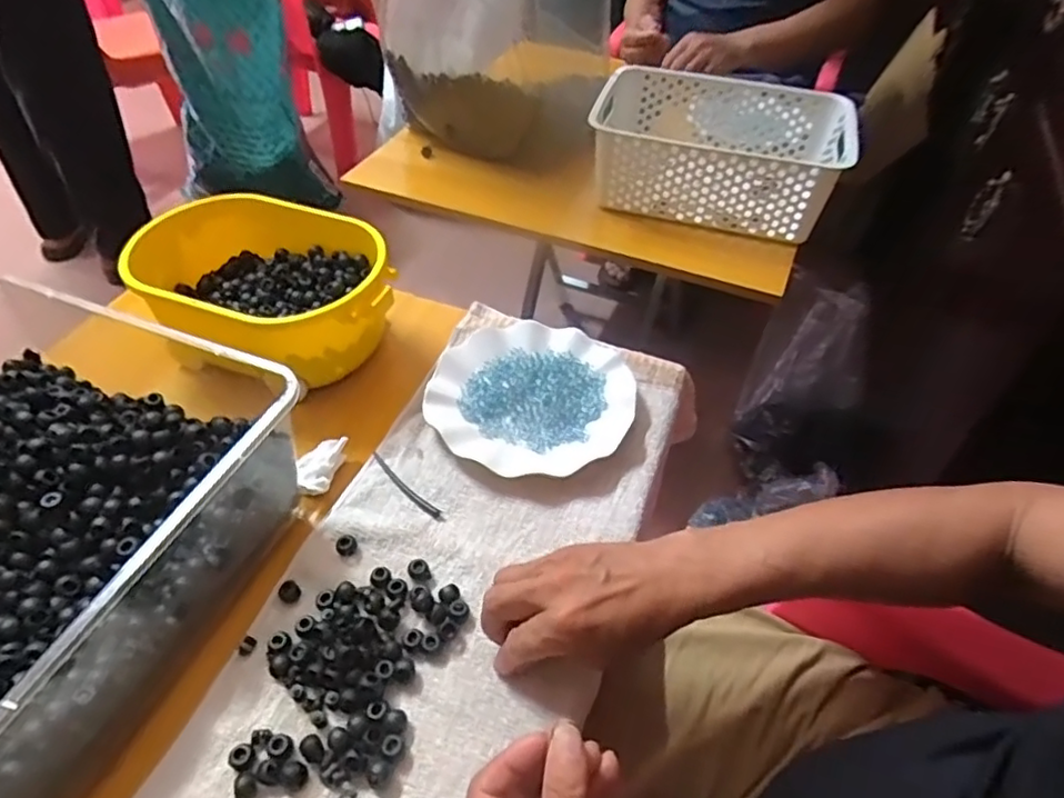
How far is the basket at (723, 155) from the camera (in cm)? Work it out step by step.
Opposite edges: (588, 116), (858, 160)
True size ≈ 35.9 cm
Apparent size = √((858 - 588)² + (160 - 116)²) = 274 px
Focal length ≈ 660 px
Depth = focal length × true size / apparent size = 660 × 35.9 / 274 = 86.5 cm
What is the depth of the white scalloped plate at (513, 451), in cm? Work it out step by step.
Opposite edges: (423, 399), (637, 399)
True size ≈ 20.0 cm
Apparent size = 637 - 423 = 214 px
Depth = focal length × true size / apparent size = 660 × 20.0 / 214 = 61.7 cm
